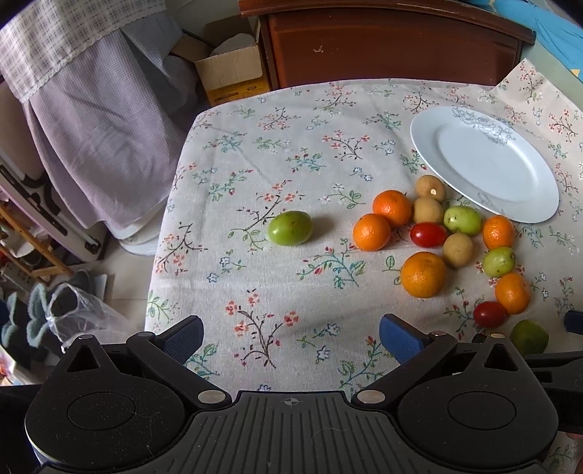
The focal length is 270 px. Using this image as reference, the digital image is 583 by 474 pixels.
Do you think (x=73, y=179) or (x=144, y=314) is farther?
(x=144, y=314)

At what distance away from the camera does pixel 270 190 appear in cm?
25.7

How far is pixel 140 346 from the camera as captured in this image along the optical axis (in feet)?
0.267

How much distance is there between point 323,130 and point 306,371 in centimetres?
26.3

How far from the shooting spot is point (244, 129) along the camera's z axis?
1.066ft

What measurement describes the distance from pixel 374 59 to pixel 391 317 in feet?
1.228

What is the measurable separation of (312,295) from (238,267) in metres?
0.063

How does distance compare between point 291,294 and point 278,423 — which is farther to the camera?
point 291,294

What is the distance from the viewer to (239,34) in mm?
498

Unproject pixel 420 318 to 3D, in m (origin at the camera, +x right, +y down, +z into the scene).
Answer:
(0.089, 0.047, 0.172)

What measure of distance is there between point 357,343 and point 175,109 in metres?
0.511

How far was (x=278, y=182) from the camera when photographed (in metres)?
0.261

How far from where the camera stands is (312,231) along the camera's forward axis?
0.224m

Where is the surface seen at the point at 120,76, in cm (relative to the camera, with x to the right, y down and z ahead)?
(-28.8, -29.4, 31.6)

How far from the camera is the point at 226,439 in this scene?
4.6 centimetres

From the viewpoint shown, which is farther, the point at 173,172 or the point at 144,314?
the point at 144,314

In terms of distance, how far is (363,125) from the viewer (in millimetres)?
295

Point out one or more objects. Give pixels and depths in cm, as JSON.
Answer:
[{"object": "oval green fruit", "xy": [289, 227], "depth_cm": 20.1}]
